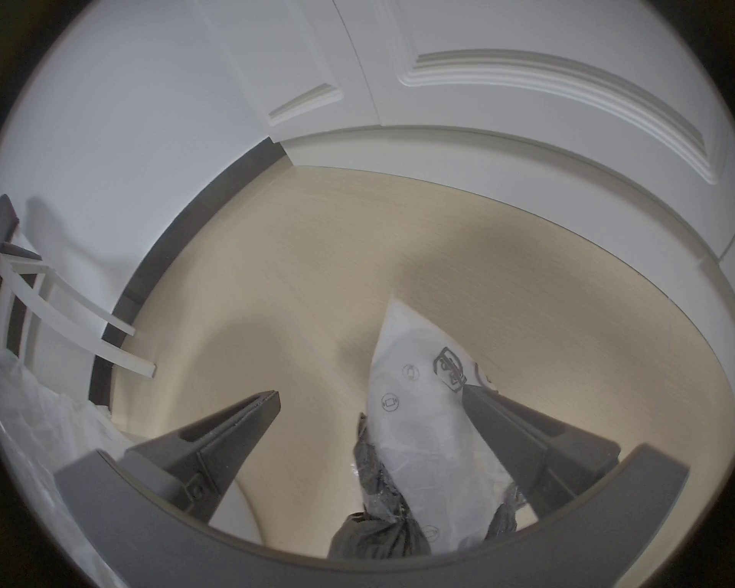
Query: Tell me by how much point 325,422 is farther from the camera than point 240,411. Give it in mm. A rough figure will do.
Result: roughly 79 mm
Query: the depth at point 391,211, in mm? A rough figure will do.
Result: roughly 244 mm
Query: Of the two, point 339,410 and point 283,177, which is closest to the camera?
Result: point 339,410
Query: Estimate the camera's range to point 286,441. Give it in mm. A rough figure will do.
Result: roughly 141 mm
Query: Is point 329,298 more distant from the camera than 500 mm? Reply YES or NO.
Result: NO
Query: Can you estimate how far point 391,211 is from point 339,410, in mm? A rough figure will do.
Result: roughly 231 mm
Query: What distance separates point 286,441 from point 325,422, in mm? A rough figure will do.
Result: roughly 45 mm
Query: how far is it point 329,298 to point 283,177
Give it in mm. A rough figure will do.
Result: roughly 462 mm
